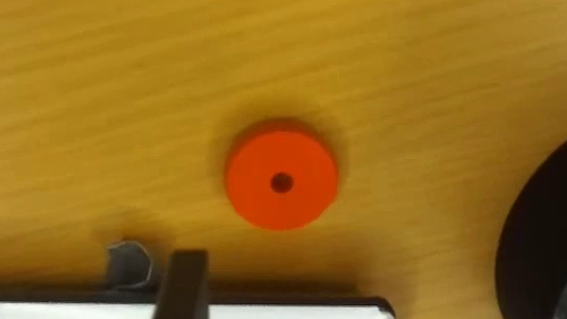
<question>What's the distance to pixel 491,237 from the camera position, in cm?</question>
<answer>27.5</answer>
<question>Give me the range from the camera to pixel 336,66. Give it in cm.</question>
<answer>24.8</answer>
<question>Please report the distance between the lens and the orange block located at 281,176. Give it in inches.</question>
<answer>10.0</answer>
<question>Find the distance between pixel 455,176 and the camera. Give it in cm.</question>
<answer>26.5</answer>
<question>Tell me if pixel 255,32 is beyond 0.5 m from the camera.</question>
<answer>no</answer>
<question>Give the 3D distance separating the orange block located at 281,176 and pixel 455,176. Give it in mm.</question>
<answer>60</answer>
